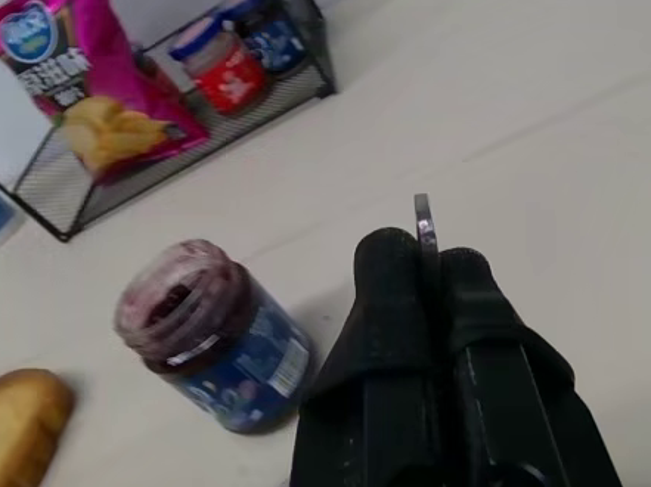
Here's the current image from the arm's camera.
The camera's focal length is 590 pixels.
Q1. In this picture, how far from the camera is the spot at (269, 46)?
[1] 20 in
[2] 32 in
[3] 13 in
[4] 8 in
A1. 1

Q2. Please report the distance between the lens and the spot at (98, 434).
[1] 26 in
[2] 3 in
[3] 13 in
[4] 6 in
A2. 3

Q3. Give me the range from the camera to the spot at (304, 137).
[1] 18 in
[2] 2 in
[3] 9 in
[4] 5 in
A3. 1

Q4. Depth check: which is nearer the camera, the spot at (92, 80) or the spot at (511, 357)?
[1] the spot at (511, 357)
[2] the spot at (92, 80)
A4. 1

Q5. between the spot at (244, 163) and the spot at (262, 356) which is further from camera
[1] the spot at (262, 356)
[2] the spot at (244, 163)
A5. 2

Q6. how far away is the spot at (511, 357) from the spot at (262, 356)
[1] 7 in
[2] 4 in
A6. 1

